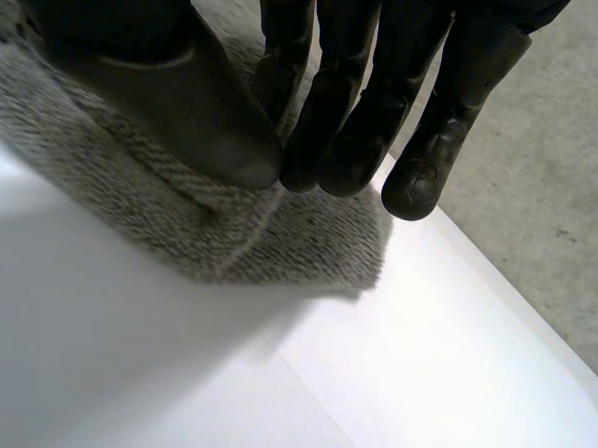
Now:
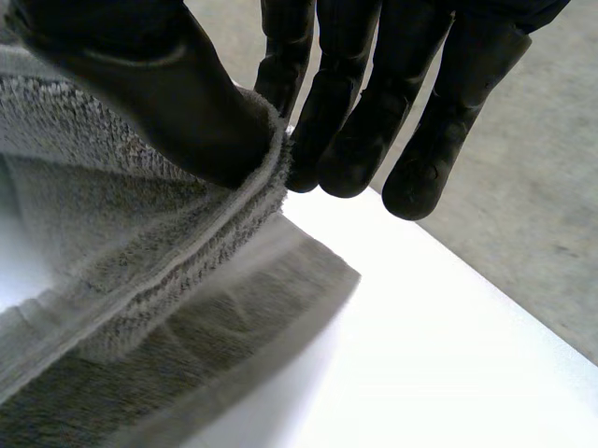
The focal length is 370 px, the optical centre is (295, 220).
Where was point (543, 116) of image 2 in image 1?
[574, 95]
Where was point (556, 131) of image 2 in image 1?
[584, 112]
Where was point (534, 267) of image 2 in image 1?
[532, 247]
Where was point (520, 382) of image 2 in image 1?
[519, 352]
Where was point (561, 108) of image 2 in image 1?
[594, 89]
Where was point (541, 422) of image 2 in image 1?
[537, 390]
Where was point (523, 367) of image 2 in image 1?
[520, 339]
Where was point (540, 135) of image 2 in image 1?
[567, 115]
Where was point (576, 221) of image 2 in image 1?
[582, 207]
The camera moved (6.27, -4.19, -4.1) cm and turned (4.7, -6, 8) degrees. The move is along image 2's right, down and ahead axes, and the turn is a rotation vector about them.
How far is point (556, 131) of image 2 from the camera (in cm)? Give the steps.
In image 1: (584, 112)
Lens distortion: small
With the camera's turn undone = (584, 112) rotated by (-4.7, 6, -8) degrees = (625, 92)
Shift in x = 625 - 556 = 69 px
Pixels from centre = 625 - 295 = 330 px
Depth = (focal length * move right - pixels from centre * move ahead) / shift = (370 * 6.27 - 330 * (-4.1)) / 69 = (2319.9 - (-1353)) / 69 = 3672.9 / 69 = 53.2 cm
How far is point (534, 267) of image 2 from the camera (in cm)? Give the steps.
In image 1: (532, 247)
Lens distortion: small
With the camera's turn undone = (532, 247) rotated by (-4.7, 6, -8) degrees = (596, 242)
Shift in x = 596 - 534 = 62 px
Pixels from centre = 596 - 295 = 301 px
Depth = (focal length * move right - pixels from centre * move ahead) / shift = (370 * 6.27 - 301 * (-4.1)) / 62 = (2319.9 - (-1234.1)) / 62 = 3554 / 62 = 57.3 cm
